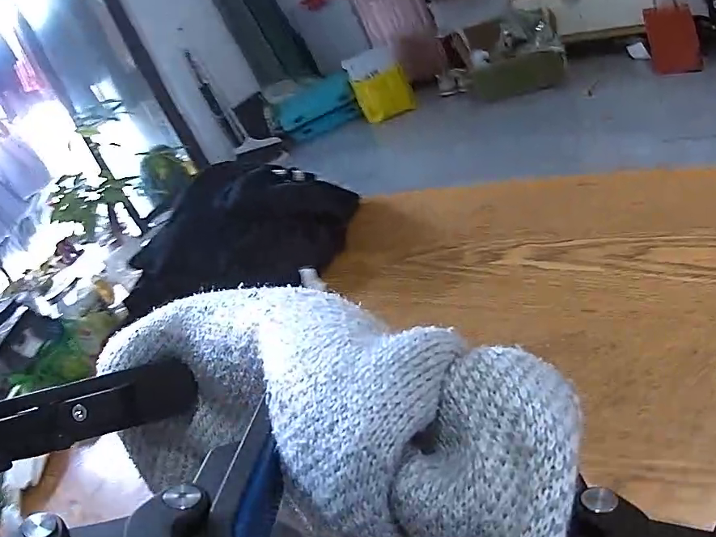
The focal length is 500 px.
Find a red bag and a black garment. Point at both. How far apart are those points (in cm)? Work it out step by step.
Red bag: at (670, 27), depth ≈ 163.3 cm
Black garment: at (243, 224), depth ≈ 61.6 cm
Offset in the image plane ≈ 167.1 cm
Depth offset = 163.3 - 61.6 = 101.7 cm
Distance = √(offset in the image plane² + depth offset²) = √(167.1² + 101.7²) = 195.6 cm
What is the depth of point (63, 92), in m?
2.17
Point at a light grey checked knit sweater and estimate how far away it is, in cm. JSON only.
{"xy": [431, 516], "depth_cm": 8.1}
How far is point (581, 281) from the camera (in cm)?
43.7
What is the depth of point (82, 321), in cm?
67.3
